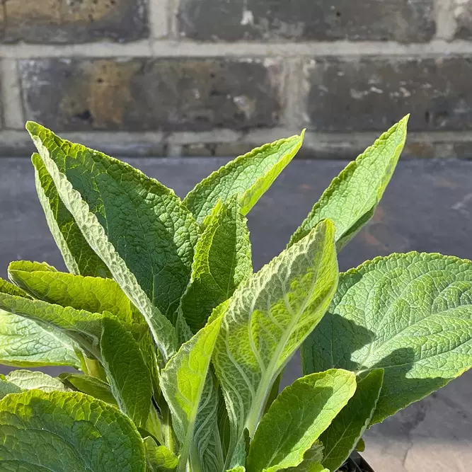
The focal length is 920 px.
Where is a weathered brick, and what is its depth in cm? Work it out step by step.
Position in the image: (151, 94)
Edges: (23, 92), (278, 94)
Size in the image = √((278 - 23)² + (94 - 92)²) = 255 px
Actual size ≈ 21.3 cm
Distance = focal length × actual size / size in the image = 920 × 21.3 / 255 = 76.8 cm
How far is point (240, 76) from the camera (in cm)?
76.0
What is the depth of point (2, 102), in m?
0.773
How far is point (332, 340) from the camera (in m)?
0.334
